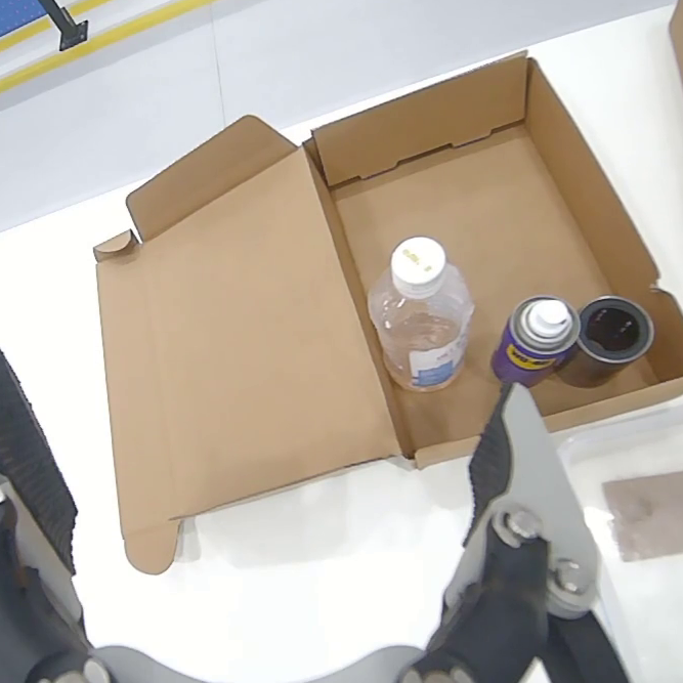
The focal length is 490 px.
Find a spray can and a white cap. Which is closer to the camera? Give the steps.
Spray can: pixel (542, 328), depth: about 31.9 cm
White cap: pixel (419, 263), depth: about 27.3 cm
Depths: 27.3 < 31.9
Closer: white cap
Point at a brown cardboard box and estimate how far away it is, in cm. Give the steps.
Pixel: (242, 353)
Endpoints: (107, 377), (620, 202)
Size in the image = sqrt((620 - 107)^2 + (377 - 202)^2) = 542 px
Physical size: about 48.8 cm
Depth = focal length * physical size / size in the image = 490 * 48.8 / 542 = 44.1 cm
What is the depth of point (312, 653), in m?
0.399
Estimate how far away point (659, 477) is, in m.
0.364
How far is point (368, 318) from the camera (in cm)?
43.1
